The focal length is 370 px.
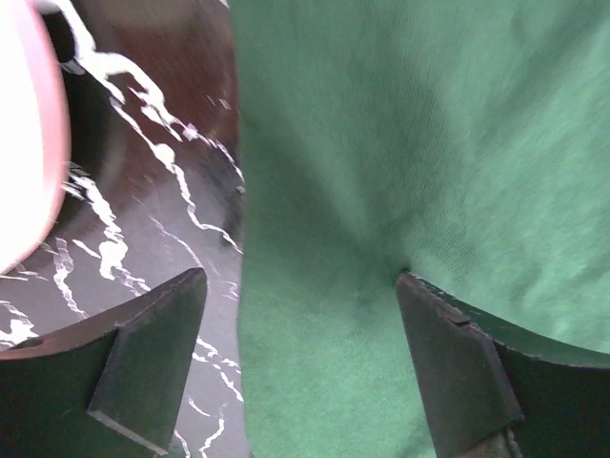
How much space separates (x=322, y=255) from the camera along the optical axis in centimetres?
16.0

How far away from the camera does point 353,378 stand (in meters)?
0.187

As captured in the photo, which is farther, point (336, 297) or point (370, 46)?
point (336, 297)

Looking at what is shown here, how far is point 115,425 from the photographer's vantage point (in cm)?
8.1

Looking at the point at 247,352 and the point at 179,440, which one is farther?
the point at 179,440

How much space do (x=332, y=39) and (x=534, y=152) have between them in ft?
0.272

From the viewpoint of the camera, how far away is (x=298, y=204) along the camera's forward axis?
0.151 meters

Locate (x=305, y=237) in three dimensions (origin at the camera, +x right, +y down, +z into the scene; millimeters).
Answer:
(0, 2, 157)

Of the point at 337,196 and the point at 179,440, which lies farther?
the point at 179,440

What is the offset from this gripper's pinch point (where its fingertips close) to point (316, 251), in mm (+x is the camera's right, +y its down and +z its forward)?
(6, -11, 10)

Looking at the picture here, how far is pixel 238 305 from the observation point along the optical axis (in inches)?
6.91

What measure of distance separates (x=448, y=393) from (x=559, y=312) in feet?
0.308

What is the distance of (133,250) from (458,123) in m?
0.146

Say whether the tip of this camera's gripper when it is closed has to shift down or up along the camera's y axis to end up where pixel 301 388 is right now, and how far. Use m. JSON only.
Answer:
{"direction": "down", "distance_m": 0.062}

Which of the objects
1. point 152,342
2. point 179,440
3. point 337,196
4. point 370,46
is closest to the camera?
point 152,342

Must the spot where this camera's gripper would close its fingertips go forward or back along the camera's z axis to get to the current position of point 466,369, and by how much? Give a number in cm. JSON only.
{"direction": "back", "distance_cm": 6.0}

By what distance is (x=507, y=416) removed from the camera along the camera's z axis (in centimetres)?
7.1

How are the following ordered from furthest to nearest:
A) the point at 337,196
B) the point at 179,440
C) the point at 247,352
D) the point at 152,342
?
the point at 179,440
the point at 247,352
the point at 337,196
the point at 152,342

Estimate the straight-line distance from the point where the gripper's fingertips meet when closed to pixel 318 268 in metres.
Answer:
0.016

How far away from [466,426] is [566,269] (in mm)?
98

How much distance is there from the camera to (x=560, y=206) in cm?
14.1

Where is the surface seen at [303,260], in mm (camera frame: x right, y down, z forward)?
(-1, 12, 162)

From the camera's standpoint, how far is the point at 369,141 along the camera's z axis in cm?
13.8

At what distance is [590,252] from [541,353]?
103 millimetres

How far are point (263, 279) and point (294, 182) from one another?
4.8 centimetres

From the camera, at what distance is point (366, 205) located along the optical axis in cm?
14.9

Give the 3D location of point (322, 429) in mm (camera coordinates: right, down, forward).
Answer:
(9, 110, 205)
